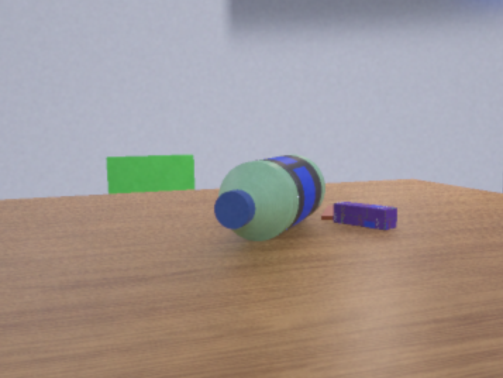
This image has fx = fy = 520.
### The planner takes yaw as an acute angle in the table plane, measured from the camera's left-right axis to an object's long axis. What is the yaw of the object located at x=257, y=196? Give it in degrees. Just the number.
68

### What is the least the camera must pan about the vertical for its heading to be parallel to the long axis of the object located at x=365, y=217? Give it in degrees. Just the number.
41

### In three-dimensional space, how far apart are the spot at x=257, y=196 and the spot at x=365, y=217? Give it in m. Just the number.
0.14

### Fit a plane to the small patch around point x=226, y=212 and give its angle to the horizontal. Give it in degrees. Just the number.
90

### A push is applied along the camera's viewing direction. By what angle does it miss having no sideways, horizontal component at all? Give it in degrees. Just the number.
83

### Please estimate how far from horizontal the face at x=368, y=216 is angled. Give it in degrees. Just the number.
89

